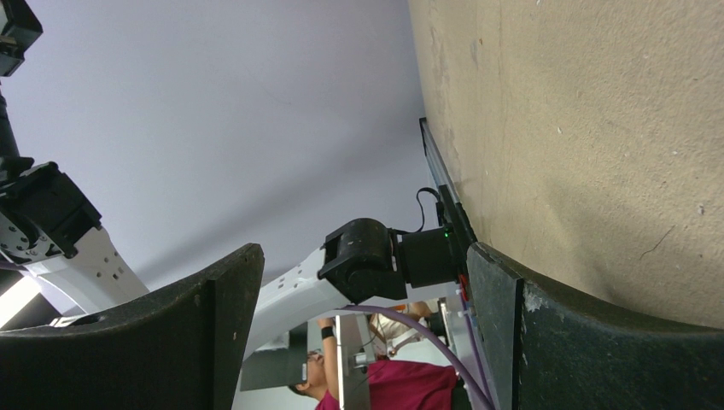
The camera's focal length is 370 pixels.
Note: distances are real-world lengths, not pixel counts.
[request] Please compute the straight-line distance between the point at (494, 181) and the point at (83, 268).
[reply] 41.9 cm
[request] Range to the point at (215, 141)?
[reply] 63.9 cm
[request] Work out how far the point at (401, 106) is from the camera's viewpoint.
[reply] 61.5 cm
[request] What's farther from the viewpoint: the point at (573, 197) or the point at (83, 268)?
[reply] the point at (83, 268)
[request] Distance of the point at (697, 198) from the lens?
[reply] 7.3 cm
